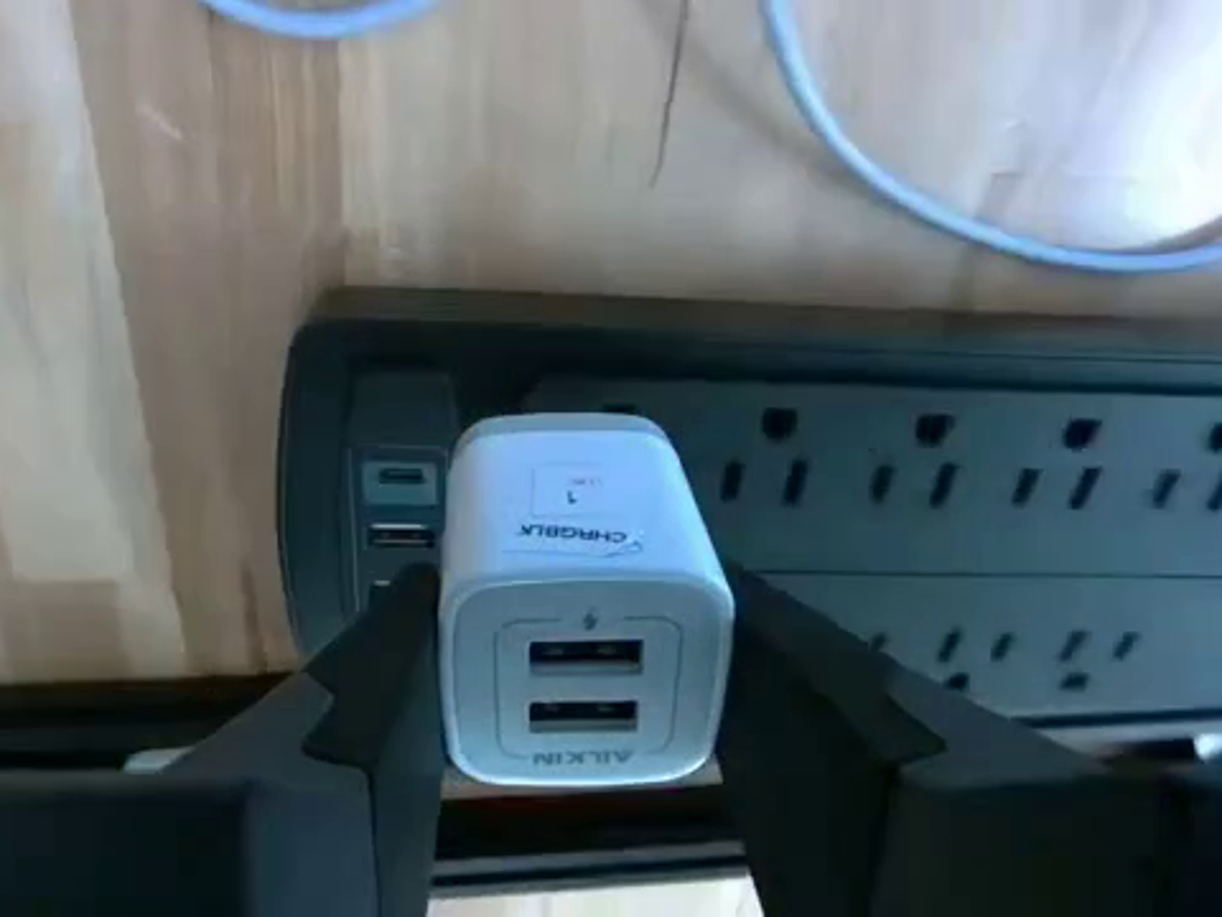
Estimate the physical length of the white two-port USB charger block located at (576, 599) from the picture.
approx. 4.6 cm
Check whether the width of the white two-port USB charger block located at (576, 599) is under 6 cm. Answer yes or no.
yes
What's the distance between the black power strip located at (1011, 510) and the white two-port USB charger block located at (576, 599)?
approx. 12.7 cm
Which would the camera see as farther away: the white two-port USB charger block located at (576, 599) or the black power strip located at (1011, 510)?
the black power strip
